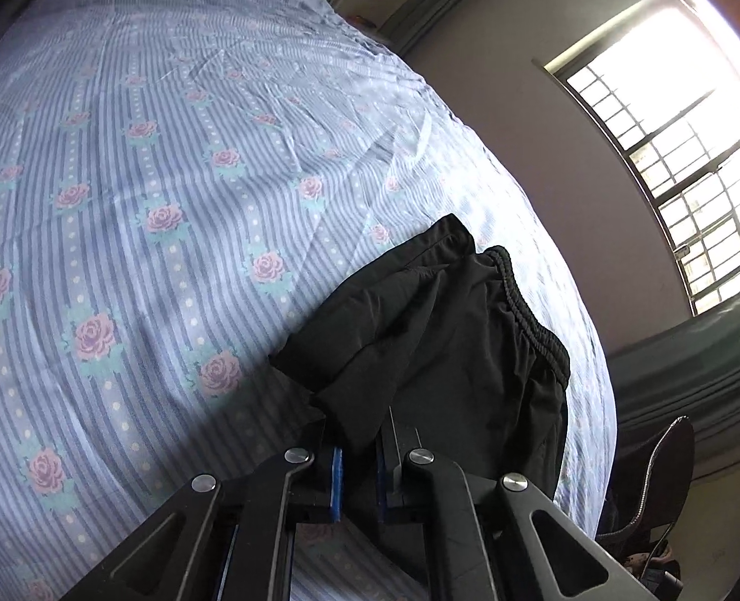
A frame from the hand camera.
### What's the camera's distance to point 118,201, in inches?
5 in or so.

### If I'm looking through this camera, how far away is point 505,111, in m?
1.24 m or so.

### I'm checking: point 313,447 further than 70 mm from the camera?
Yes

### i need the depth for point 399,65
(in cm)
That's 64 cm.

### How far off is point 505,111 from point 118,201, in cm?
About 168 cm.

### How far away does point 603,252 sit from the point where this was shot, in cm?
It's roughly 114 cm from the lens.

